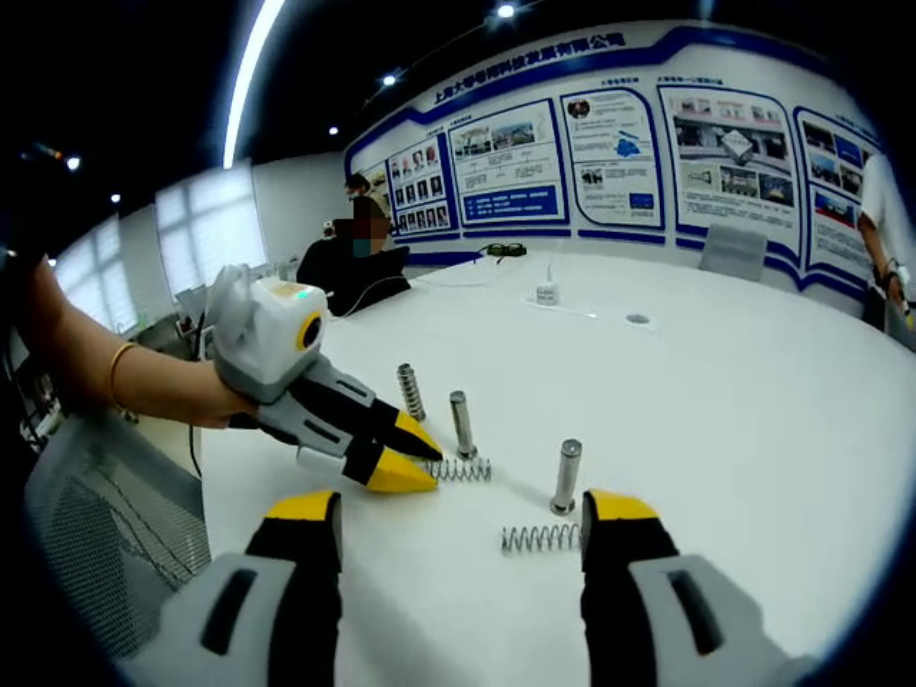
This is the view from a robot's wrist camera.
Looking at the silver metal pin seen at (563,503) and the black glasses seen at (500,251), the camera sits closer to the silver metal pin.
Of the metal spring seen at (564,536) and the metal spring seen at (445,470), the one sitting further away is the metal spring seen at (445,470).
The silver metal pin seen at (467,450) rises 5.7 cm from the tabletop.
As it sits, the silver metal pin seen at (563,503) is 5.8 cm tall.
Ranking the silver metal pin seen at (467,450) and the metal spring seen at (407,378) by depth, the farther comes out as the metal spring.
